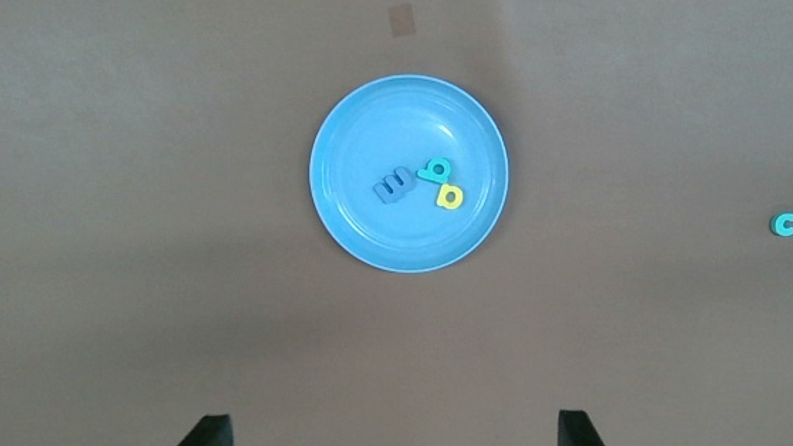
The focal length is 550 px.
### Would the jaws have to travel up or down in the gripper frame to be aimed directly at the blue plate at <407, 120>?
up

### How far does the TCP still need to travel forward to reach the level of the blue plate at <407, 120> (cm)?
40.7

